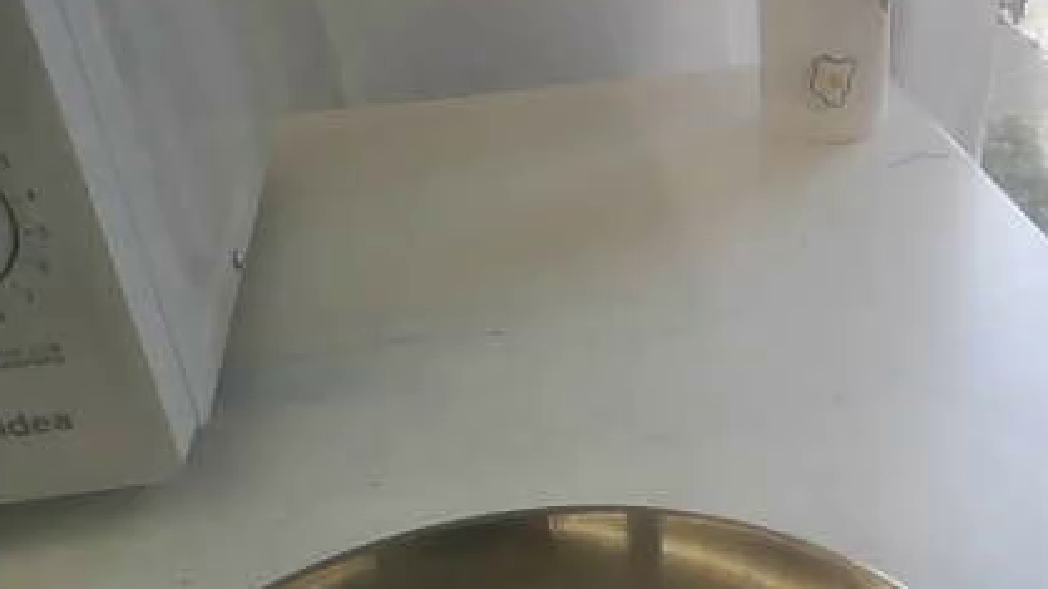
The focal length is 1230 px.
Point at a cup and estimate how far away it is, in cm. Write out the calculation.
Position in the image: (826, 3)
Endpoints: (760, 16), (888, 16)
Size in the image = 888 - 760 = 128 px
True size ≈ 6.4 cm
Depth = focal length * true size / size in the image = 1230 * 6.4 / 128 = 61.5 cm
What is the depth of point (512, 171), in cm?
63.9
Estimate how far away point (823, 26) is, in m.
0.621
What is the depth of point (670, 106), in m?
0.715
